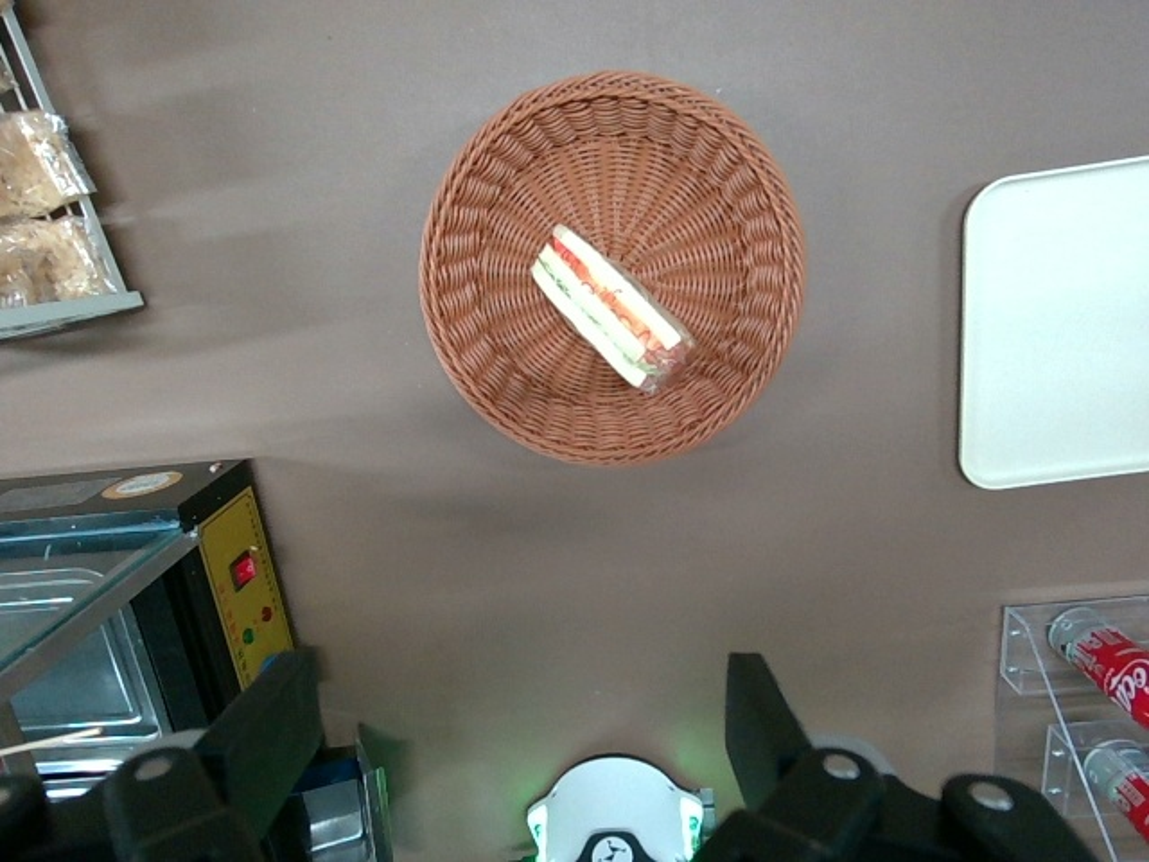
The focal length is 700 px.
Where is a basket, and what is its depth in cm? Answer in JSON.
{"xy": [668, 216], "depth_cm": 55.1}
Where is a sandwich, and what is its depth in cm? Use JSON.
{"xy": [611, 307], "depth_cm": 49.6}
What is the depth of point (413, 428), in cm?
63.0
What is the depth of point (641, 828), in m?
0.647
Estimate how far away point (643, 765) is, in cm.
70.5
